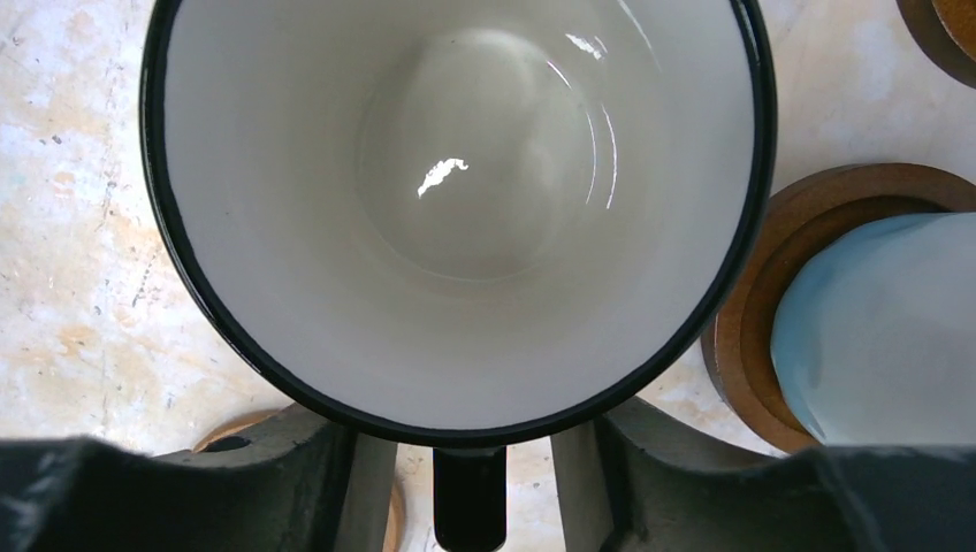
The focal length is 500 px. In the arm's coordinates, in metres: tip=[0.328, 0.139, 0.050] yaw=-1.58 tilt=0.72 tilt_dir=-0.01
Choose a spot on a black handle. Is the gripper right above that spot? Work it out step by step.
Black handle: at (470, 507)
Going straight down, the gripper lands at: (476, 321)
Gap right in the picture ≈ 0.000 m
Gap up in the picture ≈ -0.020 m
Picture right, in the arm's axes = (cos(yaw), sin(yaw)) = (cos(-1.58), sin(-1.58)) = (-0.009, -1.000)
Picture up, in the arm's axes = (-sin(yaw), cos(yaw)) = (1.000, -0.009)
Move = gap right · picture right + gap up · picture up = 0.000 · (-0.009, -1.000) + (-0.020) · (1.000, -0.009) = (-0.020, 0.000) m
Target = tip + move = (0.328, 0.139) + (-0.020, 0.000) = (0.308, 0.139) m
Length of the move = √((-0.020)² + 0.000²) = 0.02000 m
Lined up (within 0.02 m)? 0.02000 ≥ 0.02, so no
